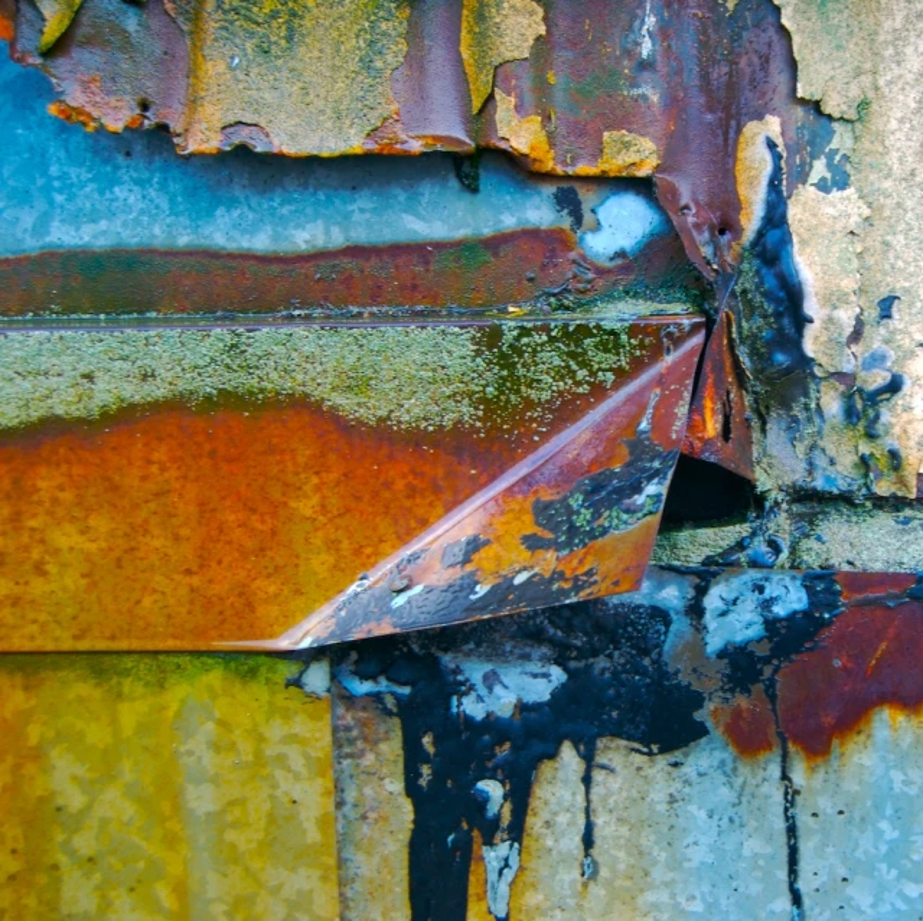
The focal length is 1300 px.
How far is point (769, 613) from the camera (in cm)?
58.1
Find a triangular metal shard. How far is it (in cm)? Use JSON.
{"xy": [535, 521], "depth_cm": 51.7}
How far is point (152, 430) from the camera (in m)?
0.514
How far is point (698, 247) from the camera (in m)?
0.544
